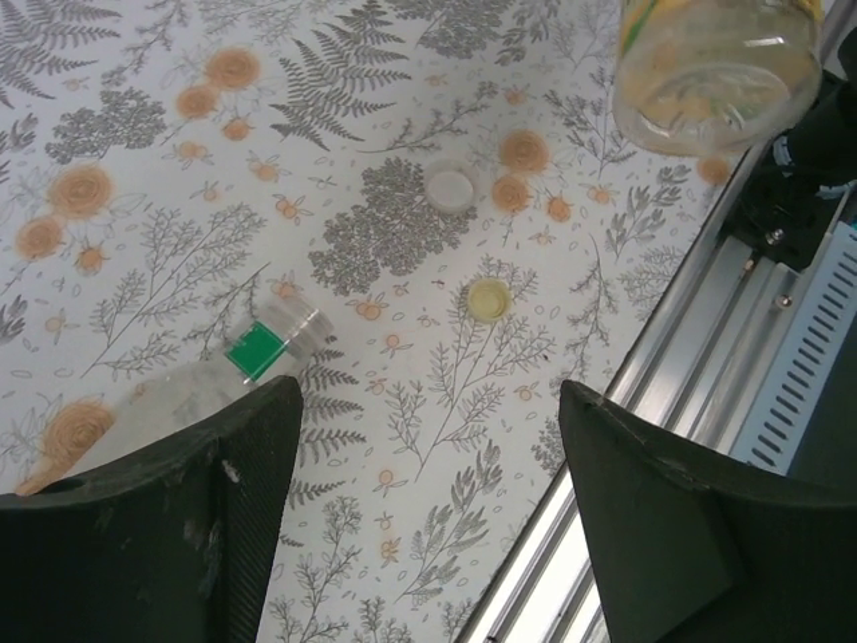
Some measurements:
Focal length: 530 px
Q: If every pixel's x is replaced by image width minus x, does the green cap at (256, 351) then sit to the right or left of the white cap at (449, 188)?
A: right
Q: Would a rightward swipe starting at the green cap at (256, 351), as seen by the camera, head toward the white cap at (449, 188)?
A: yes
Q: Going from the top of the image toward the bottom, which do you get to later: the green cap at (256, 351) or the white cap at (449, 188)?
A: the green cap
Q: Suppose the image is mirrored top-to-bottom; is the white cap at (449, 188) then positioned higher in it than the green cap at (256, 351)?
A: no
